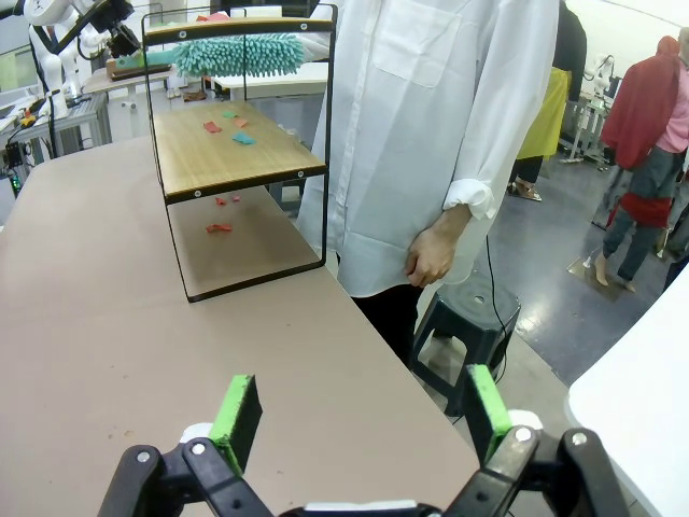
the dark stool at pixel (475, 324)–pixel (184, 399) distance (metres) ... 1.00
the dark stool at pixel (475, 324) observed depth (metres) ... 1.19
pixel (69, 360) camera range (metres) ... 0.40
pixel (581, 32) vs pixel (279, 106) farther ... pixel (279, 106)
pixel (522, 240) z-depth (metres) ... 2.39
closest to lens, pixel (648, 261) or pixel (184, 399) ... pixel (184, 399)
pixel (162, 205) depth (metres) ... 0.70
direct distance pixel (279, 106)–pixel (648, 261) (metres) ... 3.99
